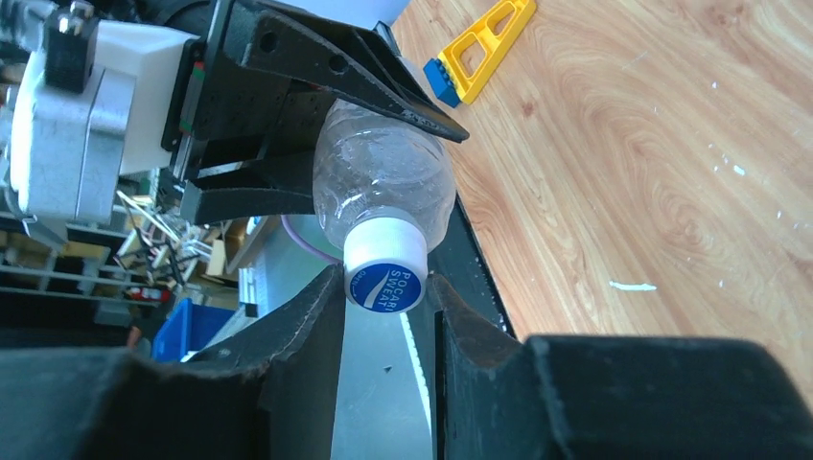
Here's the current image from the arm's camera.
fingertips to the white cap = 1.6 cm
the bottle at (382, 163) forward offset from the gripper tips along the gripper's axis = 5.0 cm
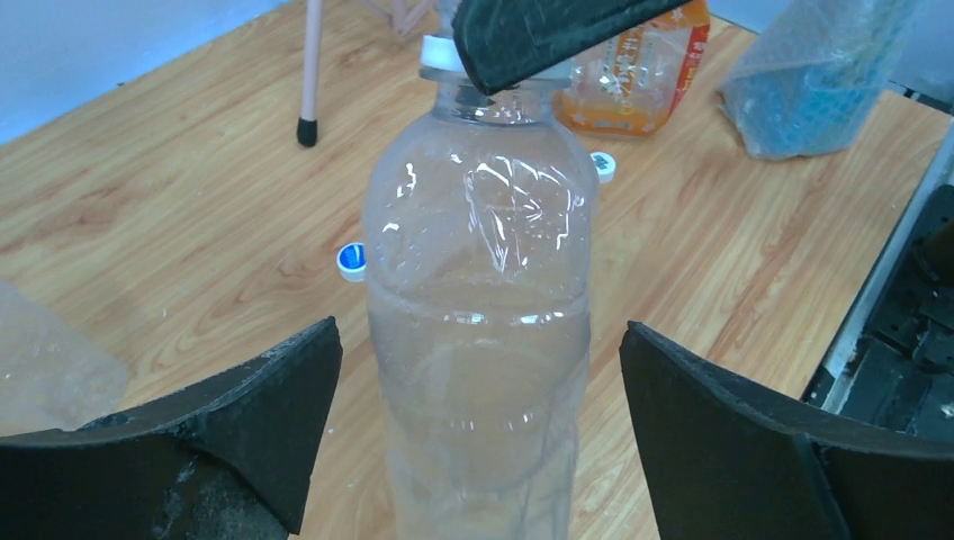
fingertips to the bottle cap at (432, 50) = 8.1 cm
the white cap at (352, 264) forward offset from the gripper tips along the gripper's axis = 17.3 cm
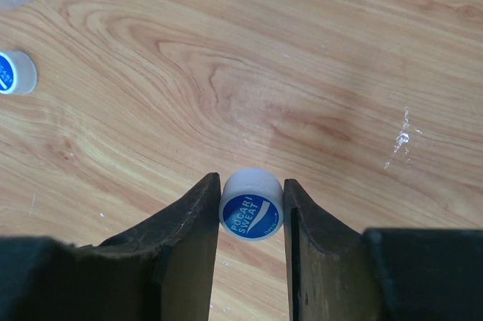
fingertips to the white cap at (9, 65) = 19.2 cm
